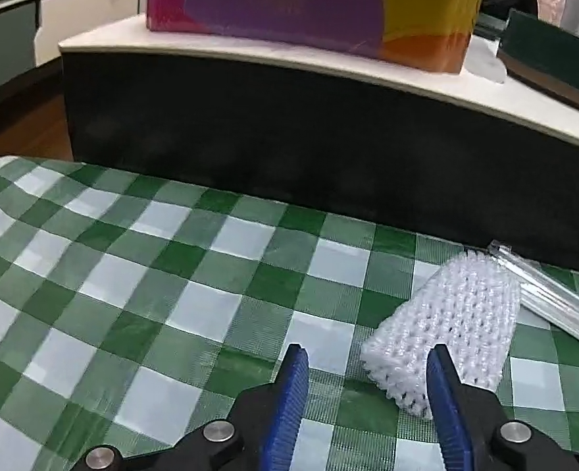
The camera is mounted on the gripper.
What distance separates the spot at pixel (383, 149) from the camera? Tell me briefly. Its depth is about 9.4 inches.
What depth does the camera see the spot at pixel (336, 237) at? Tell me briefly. The depth is 9.9 inches.
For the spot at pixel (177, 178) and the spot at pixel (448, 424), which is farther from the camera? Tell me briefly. The spot at pixel (177, 178) is deeper.
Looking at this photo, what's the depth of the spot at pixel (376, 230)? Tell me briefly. Roughly 10.2 inches.
